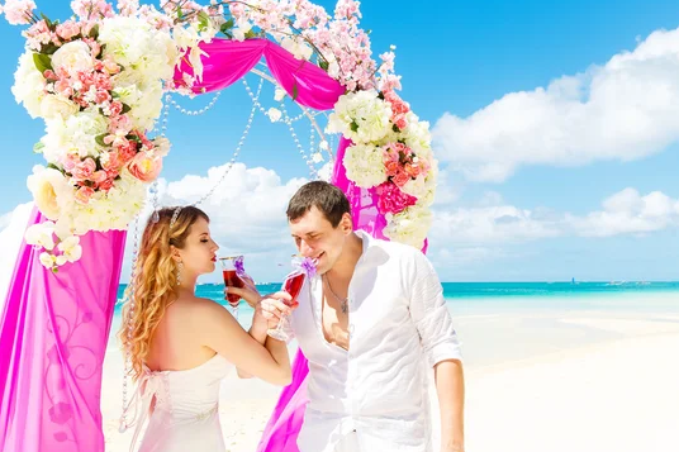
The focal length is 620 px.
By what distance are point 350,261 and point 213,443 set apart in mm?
1095

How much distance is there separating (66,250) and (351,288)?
4.12ft

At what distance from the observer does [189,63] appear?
11.3ft

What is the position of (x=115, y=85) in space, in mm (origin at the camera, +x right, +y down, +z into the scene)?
(-1018, -640, 2810)

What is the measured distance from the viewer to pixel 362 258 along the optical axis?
272 centimetres

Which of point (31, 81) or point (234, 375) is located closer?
point (31, 81)

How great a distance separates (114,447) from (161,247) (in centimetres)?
449

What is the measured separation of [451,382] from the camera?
95.7 inches

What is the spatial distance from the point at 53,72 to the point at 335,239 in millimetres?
1455

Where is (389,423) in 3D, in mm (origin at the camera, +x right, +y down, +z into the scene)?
(200, 792, 2519)

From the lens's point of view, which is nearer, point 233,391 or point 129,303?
point 129,303

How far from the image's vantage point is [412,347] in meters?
2.62

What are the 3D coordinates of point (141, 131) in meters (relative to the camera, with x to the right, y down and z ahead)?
(-0.92, -0.44, 2.88)

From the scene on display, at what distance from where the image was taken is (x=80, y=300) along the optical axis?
285cm

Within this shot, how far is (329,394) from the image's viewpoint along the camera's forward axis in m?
2.62

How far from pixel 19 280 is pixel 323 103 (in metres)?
2.40

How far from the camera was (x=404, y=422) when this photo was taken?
8.32ft

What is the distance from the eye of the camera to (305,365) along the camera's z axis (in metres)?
4.16

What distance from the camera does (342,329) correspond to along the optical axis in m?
2.71

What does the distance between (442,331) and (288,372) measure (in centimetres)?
76
